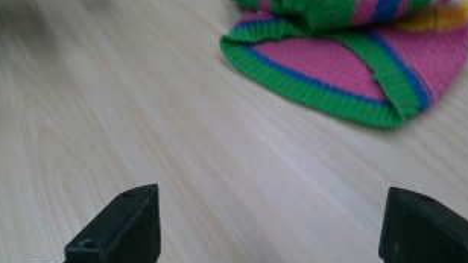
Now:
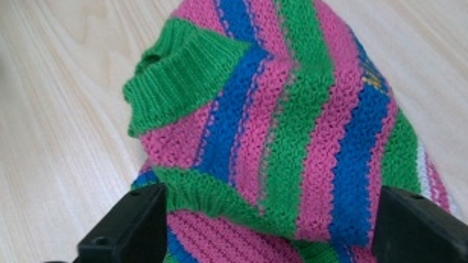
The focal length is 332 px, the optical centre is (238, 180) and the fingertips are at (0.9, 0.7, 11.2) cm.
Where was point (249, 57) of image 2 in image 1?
out of view
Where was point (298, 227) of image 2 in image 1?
[355, 8]
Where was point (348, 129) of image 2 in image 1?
out of view
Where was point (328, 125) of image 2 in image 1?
out of view
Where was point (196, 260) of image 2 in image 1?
[281, 64]
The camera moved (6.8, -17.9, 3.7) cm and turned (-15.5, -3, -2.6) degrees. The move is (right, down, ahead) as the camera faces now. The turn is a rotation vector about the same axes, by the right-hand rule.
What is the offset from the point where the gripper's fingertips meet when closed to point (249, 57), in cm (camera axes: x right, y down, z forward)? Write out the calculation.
Match in image 1: out of view, so can't triangulate
Depth by eye ≈ 13.8 cm
Right of the camera = (x - centre x) * depth / focal length = (249 - 238) * 13.8 / 332 = 0.5 cm
Down from the camera = (y - centre y) * depth / focal length = (57 - 180) * 13.8 / 332 = -5.1 cm
From the fingertips = (right, down, depth) - fingertips = (0.5, -5.1, 13.8) - (0.9, 0.7, 11.2) = (-0.4, -5.8, 2.6) cm
Between the fingers? no
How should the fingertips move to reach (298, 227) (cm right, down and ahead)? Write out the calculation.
Match in image 1: (355, 8)
Lens distortion: small
With the camera's turn undone = (355, 8) rotated by (15.5, 3, 2.6) degrees = (414, -127)
Disparity in y = -127 - 227 = -354 px
Pixels from centre = -127 - 180 = -307 px
Depth = (focal length * move down - pixels from centre * move ahead) / disparity = (332 * (-17.9) - (-307) * 3.7) / (-354) = (-5942.8 - (-1135.9)) / (-354) = -4806.9 / (-354) = 13.6 cm
Right of the camera = (x - centre x) * depth / focal length = (298 - 238) * 13.6 / 332 = 2.5 cm
Down from the camera = (y - centre y) * depth / focal length = (227 - 180) * 13.6 / 332 = 1.9 cm
From the fingertips = (right, down, depth) - fingertips = (2.5, 1.9, 13.6) - (0.9, 0.7, 11.2) = (1.6, 1.2, 2.4) cm
Between the fingers? no
